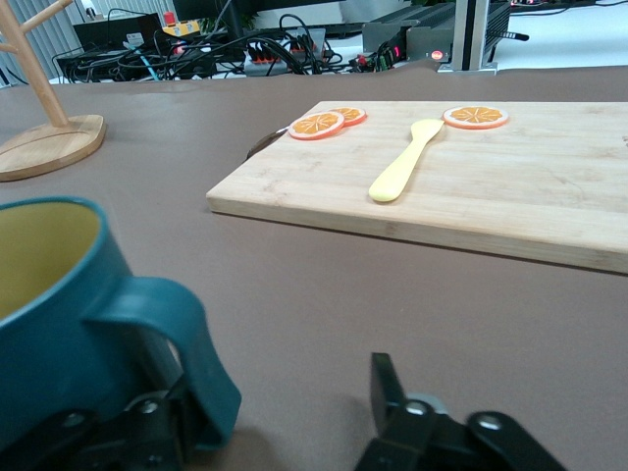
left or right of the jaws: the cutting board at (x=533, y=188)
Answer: Right.
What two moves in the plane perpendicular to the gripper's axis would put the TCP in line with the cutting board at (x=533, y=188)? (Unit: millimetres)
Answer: 155 millimetres to the right, then 88 millimetres up.
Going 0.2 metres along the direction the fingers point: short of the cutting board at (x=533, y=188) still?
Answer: No.
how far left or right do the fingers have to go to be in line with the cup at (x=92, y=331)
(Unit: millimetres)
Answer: 53 millimetres to the left.
